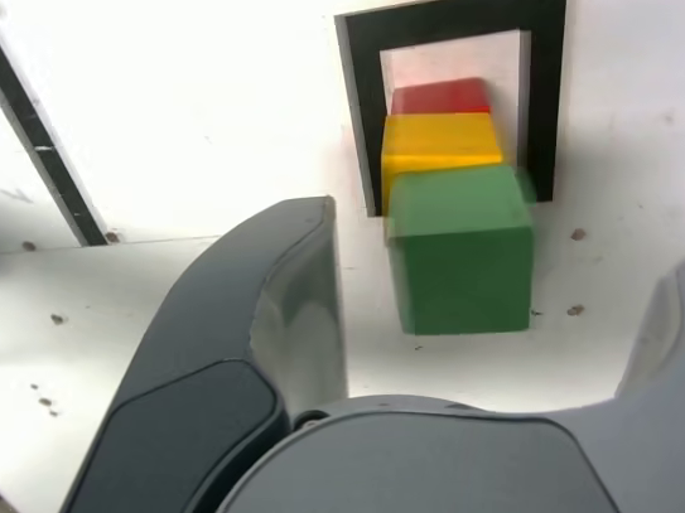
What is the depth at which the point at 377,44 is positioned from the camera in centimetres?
22.2

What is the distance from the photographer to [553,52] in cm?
21.6

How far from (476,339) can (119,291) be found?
0.800 feet

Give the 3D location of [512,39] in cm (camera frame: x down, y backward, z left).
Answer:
(-9.5, -21.5, -7.5)

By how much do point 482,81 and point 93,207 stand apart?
0.233 metres

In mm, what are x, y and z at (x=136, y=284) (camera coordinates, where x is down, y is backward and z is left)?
(19, -329, 139)

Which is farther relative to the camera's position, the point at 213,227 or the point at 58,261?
the point at 58,261

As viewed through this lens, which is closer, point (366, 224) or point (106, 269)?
point (366, 224)

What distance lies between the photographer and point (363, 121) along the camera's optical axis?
24.5cm

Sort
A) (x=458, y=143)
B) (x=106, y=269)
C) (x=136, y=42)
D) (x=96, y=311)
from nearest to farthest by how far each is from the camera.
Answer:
1. (x=458, y=143)
2. (x=136, y=42)
3. (x=106, y=269)
4. (x=96, y=311)

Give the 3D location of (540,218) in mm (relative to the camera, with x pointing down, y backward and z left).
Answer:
(-20, -266, -106)

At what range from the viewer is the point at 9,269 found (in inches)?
13.20

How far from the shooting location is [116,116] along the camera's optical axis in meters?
0.258

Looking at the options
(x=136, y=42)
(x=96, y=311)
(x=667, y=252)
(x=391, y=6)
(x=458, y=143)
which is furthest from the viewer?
(x=96, y=311)

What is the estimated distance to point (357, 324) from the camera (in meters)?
0.328

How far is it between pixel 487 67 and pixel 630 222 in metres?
0.116

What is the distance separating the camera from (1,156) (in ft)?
0.922

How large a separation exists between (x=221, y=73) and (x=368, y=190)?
9.6 centimetres

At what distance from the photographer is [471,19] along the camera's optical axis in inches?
8.34

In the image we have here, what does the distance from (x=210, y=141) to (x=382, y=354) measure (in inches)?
7.15

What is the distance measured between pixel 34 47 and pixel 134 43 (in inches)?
2.13

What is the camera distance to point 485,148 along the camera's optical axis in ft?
0.542
